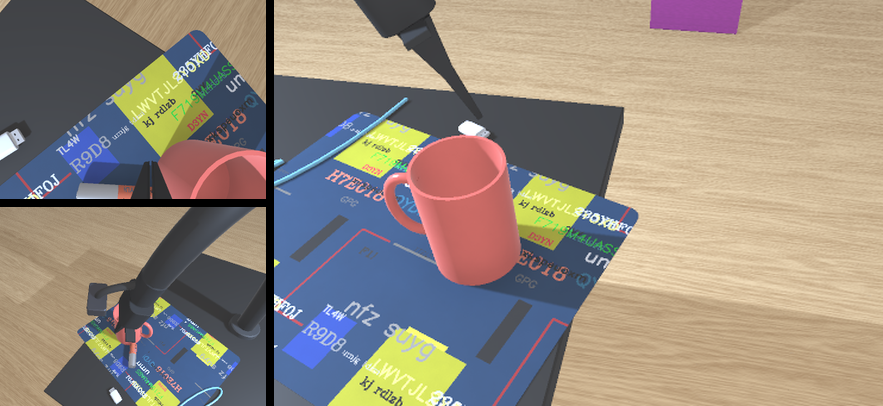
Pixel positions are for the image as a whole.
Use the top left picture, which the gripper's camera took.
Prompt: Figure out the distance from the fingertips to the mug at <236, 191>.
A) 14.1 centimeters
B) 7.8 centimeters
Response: A

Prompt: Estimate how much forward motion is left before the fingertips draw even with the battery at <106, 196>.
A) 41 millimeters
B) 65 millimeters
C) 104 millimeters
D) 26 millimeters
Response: B

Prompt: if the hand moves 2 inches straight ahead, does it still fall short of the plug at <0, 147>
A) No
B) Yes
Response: B

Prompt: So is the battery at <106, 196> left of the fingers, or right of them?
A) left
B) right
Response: A

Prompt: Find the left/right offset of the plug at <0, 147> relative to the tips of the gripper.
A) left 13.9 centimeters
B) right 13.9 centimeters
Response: A

